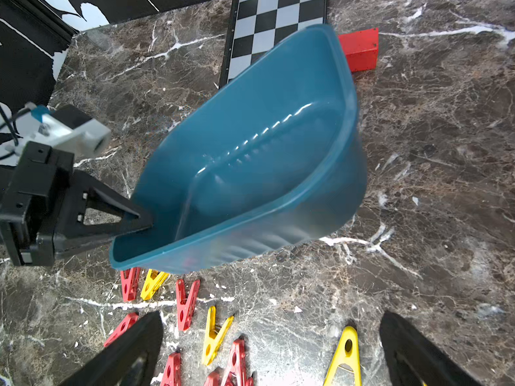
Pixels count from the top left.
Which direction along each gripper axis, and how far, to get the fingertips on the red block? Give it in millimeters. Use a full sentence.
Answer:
The hand-frame displacement from the fingertips to the red block is 104 mm to the right, 116 mm up and 237 mm forward.
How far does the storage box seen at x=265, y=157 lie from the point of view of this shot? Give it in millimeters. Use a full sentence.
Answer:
As far as I can tell, the storage box is 245 mm from the camera.
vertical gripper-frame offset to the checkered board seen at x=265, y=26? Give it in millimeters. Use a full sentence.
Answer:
The vertical component of the checkered board's offset from the gripper axis, in the wrist image, is 149 mm up.
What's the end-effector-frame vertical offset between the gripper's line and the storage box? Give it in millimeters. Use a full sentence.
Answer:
In the gripper frame, the vertical correction needed to align with the storage box is 14 mm up.
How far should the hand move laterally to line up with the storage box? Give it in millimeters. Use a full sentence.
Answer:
Seen from the wrist camera, the storage box is offset from the fingertips by 6 mm to the left.
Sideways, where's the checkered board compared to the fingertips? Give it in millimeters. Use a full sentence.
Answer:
The TCP must translate sideways to align with the checkered board, by 9 mm to the left.
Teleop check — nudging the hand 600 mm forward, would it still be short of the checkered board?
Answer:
No.
